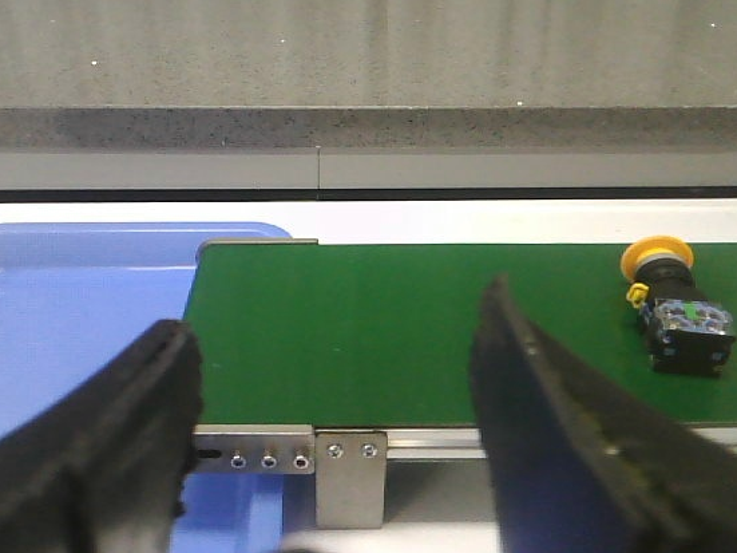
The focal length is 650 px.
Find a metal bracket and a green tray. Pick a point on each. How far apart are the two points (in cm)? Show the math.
Metal bracket: at (351, 455), depth: about 30.7 cm
Green tray: at (320, 335), depth: about 35.9 cm
Difference in the image plane: about 4.8 cm
Depth difference = 35.9 - 30.7 = 5.2 cm
Distance = sqrt(difference in the image plane^2 + depth difference^2) = sqrt(4.8^2 + 5.2^2) = 7.1 cm
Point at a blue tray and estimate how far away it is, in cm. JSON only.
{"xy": [23, 308], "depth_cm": 47.7}
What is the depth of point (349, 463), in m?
0.310
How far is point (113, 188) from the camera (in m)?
0.611
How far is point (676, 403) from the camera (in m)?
0.321
